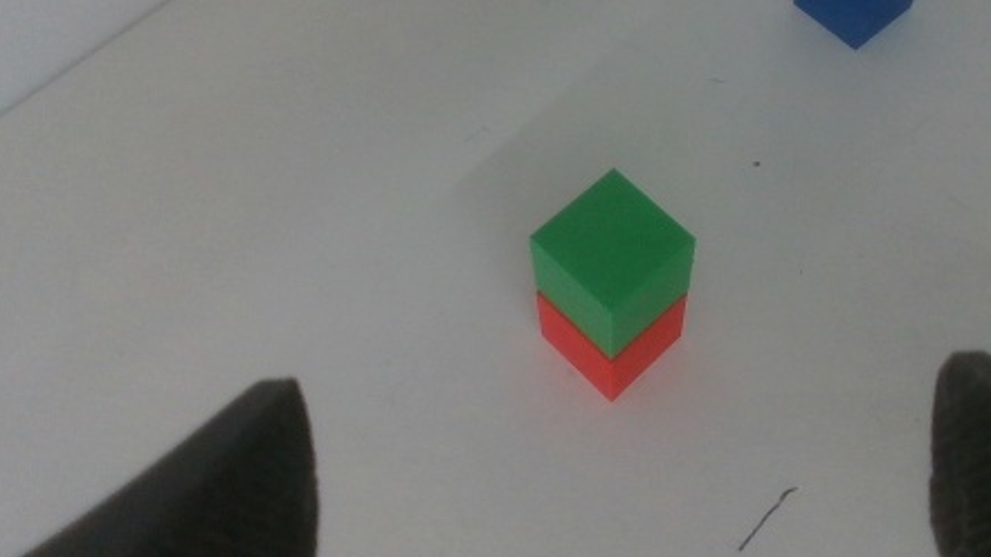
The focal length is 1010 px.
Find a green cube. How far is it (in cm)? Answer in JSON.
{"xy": [610, 248], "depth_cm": 41.1}
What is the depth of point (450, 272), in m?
0.542
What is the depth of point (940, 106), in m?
0.589
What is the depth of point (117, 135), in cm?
59.8
